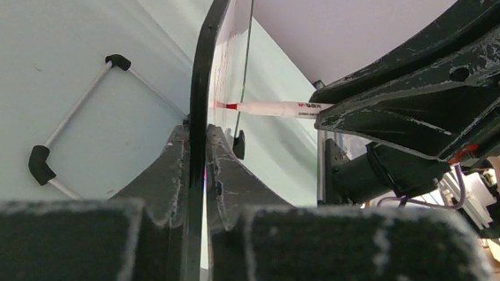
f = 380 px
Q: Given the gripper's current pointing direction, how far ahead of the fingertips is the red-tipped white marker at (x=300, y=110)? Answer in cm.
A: Around 5.6 cm.
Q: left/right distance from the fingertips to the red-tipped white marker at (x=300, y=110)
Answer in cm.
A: Right by 5.9 cm.
